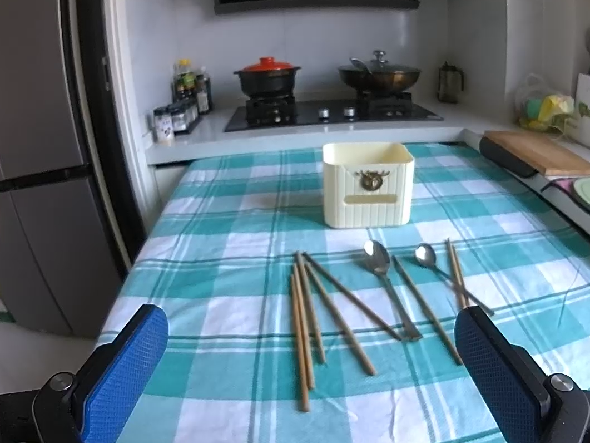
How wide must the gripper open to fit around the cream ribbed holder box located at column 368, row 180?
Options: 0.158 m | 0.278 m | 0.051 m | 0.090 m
0.158 m
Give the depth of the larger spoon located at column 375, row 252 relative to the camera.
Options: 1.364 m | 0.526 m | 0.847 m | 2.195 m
0.526 m
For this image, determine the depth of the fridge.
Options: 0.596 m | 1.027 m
1.027 m
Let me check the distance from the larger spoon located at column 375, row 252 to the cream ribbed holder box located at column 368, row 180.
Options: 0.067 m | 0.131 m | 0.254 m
0.131 m
